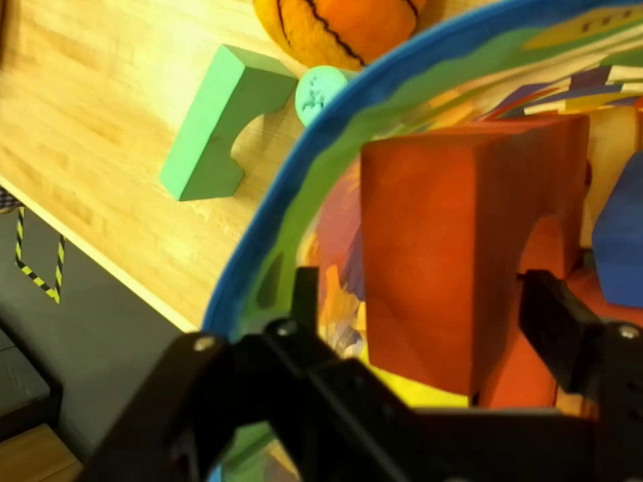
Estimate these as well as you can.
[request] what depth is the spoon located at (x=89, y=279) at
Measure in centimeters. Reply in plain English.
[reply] This image doesn't seem to have a spoon in it.
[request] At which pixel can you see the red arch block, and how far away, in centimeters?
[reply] (x=421, y=262), 14.3 centimeters
